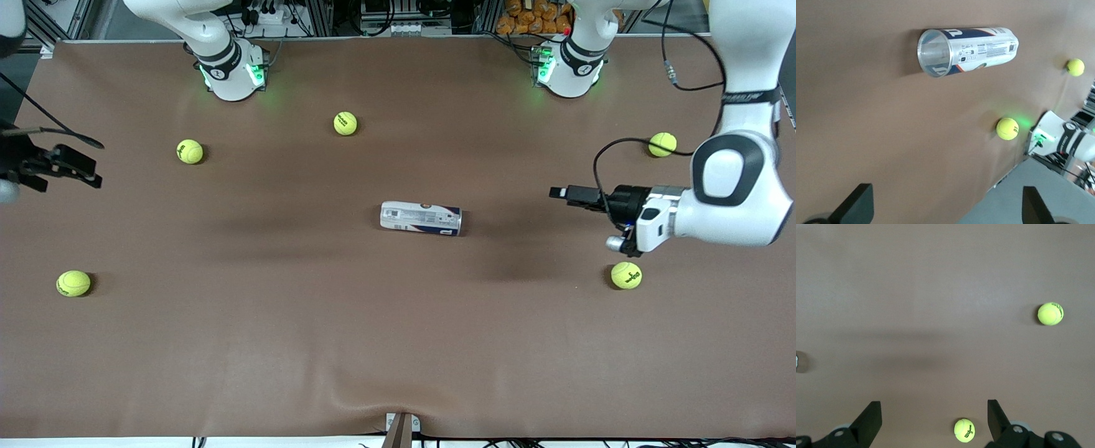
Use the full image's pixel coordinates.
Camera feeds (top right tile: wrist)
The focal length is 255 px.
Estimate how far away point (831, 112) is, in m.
0.352
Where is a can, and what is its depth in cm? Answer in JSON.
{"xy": [975, 51], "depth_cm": 42.0}
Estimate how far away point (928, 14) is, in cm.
40.3
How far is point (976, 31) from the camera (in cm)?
43.7
